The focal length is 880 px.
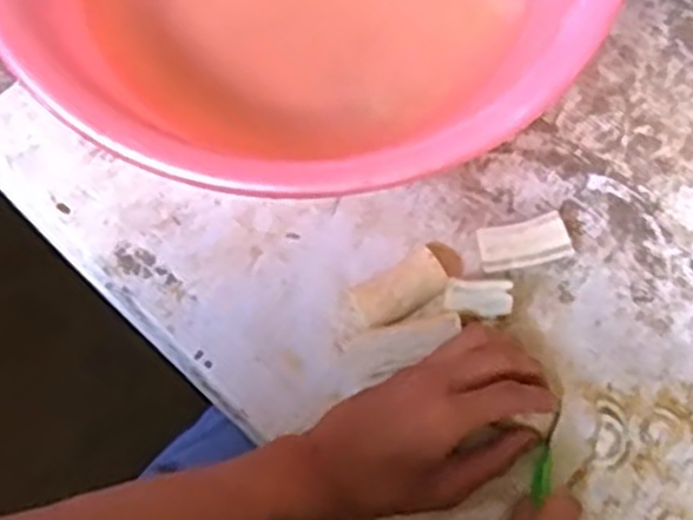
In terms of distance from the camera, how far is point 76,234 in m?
0.59

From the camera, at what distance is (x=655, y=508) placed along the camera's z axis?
1.731ft

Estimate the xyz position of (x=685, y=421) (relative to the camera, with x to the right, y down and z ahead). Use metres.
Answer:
(0.203, 0.095, 0.539)

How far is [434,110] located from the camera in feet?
1.92

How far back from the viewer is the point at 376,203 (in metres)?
0.59

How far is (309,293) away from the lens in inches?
22.40

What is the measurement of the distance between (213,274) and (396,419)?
0.16 metres

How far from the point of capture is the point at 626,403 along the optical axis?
21.37 inches

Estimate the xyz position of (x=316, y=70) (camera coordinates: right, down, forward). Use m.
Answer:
(-0.021, -0.135, 0.611)

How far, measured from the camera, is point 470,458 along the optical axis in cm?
51.6

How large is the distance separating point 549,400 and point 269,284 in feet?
0.61

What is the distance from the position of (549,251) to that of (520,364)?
8.6cm

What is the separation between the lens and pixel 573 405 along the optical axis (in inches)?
21.20

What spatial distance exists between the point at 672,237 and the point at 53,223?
41.0 cm

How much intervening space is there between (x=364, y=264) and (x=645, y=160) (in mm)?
205

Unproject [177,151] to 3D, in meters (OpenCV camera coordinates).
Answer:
(-0.095, -0.062, 0.493)

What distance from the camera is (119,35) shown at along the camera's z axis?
612 millimetres

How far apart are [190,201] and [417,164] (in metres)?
0.18
